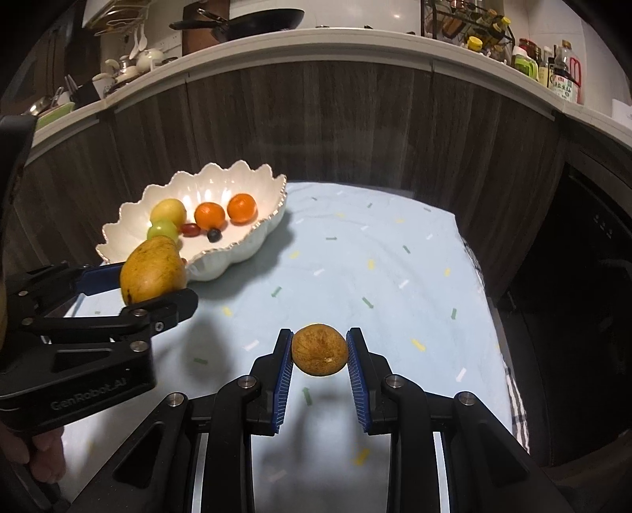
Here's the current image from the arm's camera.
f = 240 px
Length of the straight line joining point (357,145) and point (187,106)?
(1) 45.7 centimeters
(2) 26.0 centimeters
(1)
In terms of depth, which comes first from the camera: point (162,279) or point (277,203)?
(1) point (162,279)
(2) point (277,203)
(1)
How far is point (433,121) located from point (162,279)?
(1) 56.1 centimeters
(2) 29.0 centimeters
(1)
